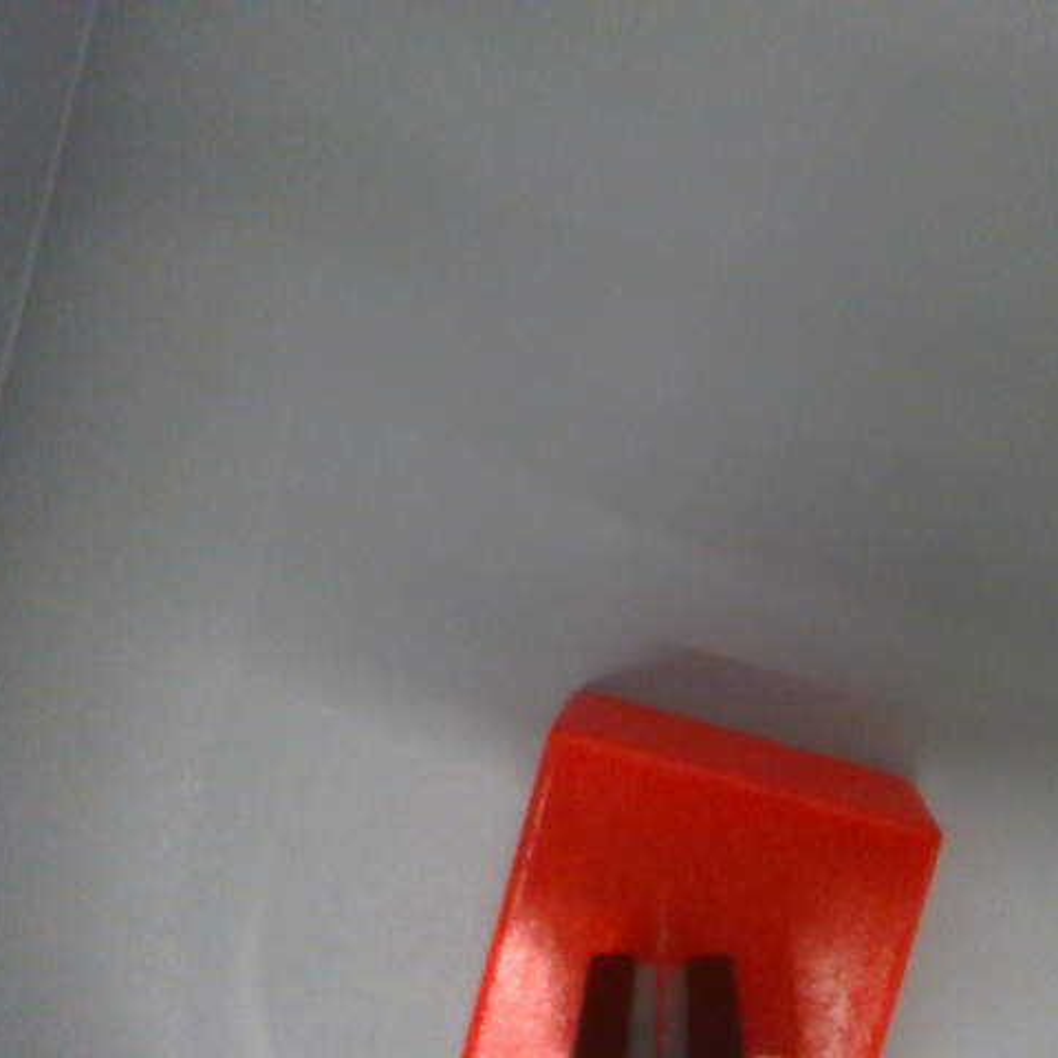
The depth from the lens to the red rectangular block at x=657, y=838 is 14 cm.
